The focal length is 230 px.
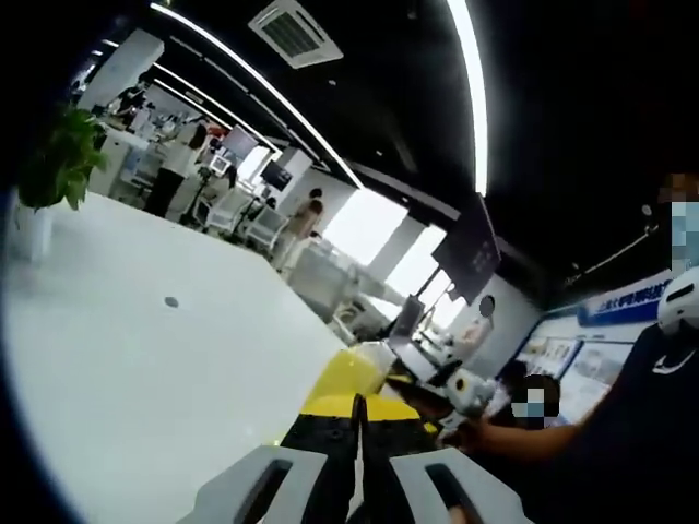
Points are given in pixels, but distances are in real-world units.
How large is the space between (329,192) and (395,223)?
2061 mm

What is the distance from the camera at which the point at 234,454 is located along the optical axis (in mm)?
246

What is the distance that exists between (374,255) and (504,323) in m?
3.11

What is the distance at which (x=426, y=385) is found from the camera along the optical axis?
41.2 cm

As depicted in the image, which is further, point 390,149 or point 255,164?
point 255,164

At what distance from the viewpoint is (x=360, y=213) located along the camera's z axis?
5.44 meters

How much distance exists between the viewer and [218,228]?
7.256 feet

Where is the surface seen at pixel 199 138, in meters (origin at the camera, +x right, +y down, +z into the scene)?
(-1.657, -1.480, 1.568)

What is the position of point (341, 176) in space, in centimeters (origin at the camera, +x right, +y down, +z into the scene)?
(-53.7, -282.2, 566.0)

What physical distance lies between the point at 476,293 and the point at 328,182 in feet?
18.59

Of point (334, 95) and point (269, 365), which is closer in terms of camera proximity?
point (269, 365)

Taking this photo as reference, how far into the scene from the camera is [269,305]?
816 mm

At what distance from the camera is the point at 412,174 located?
3.79 m

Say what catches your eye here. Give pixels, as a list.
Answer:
- yellow bagged block (353,373)

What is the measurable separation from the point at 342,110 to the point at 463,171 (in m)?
2.13

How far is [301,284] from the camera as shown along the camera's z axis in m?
1.55

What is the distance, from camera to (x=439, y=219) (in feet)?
14.65
